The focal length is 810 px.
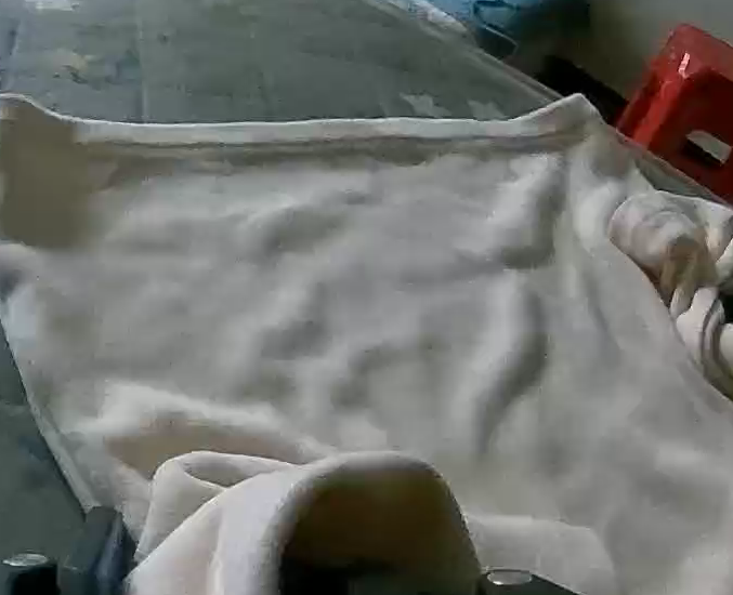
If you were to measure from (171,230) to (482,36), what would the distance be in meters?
1.215

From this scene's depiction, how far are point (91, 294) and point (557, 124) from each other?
0.233 m

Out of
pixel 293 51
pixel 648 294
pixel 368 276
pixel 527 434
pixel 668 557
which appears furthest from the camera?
pixel 293 51

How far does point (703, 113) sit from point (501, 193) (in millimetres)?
1076

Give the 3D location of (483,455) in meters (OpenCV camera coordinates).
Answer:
(0.030, 0.039, 0.199)

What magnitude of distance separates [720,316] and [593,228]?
0.064 m

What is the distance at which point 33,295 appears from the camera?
0.657ft

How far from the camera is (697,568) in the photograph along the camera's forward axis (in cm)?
19.3

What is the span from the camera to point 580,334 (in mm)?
261

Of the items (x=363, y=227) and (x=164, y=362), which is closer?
(x=164, y=362)

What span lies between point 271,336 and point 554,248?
128mm

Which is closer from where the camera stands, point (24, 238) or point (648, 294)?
point (24, 238)

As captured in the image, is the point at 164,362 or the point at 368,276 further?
the point at 368,276

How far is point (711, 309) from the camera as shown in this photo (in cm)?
27.2

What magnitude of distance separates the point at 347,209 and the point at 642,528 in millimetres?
140

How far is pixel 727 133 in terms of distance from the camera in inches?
48.47

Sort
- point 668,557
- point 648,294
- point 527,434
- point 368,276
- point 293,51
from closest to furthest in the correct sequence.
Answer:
point 668,557
point 527,434
point 368,276
point 648,294
point 293,51

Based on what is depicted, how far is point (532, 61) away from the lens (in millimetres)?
1590

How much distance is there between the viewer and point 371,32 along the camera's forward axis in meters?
0.401

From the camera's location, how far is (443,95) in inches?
14.47

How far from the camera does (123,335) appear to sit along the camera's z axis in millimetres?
201

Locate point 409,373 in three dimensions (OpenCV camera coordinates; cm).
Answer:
(1.2, 2.1, 22.3)

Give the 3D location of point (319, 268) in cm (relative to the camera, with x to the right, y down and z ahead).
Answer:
(-1.4, -0.9, 24.4)
